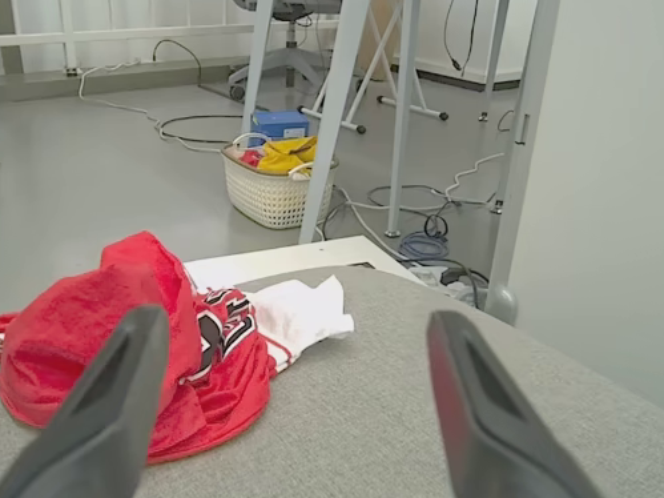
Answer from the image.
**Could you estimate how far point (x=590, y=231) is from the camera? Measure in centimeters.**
~71.4 centimeters.

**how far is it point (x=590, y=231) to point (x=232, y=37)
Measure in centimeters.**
~281.1 centimeters.

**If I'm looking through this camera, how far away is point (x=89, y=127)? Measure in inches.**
~91.6 inches.

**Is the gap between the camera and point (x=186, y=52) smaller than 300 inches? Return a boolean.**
True

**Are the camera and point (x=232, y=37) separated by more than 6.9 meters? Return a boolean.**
False

